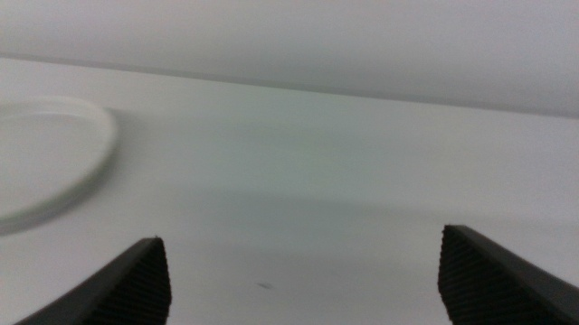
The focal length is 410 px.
What's the distance from my viewpoint to pixel (501, 252)?
a) 9.6 centimetres b) 96.6 centimetres c) 44.8 centimetres d) 20.8 centimetres
a)
Pixel (312, 186) is how far from the camera?
a) 60.6 centimetres b) 40.2 centimetres
b)
Could you work out the distance between pixel (38, 27) and pixel (557, 118)?
a) 73.9 centimetres b) 16.9 centimetres c) 35.3 centimetres
a)
